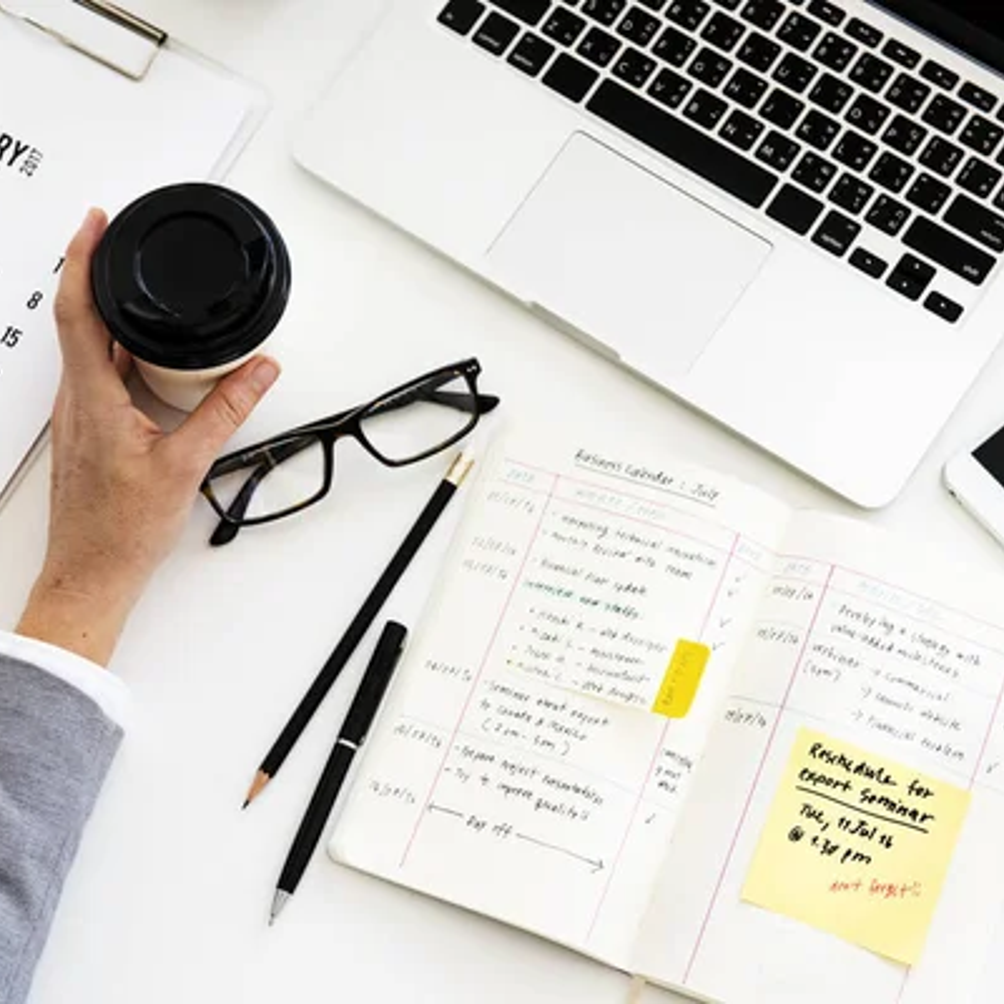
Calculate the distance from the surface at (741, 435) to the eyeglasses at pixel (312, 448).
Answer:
0.191 m
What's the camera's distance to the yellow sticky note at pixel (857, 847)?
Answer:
0.990 m
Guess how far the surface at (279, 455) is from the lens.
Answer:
1.047 m
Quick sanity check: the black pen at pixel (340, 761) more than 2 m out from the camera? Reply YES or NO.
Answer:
NO
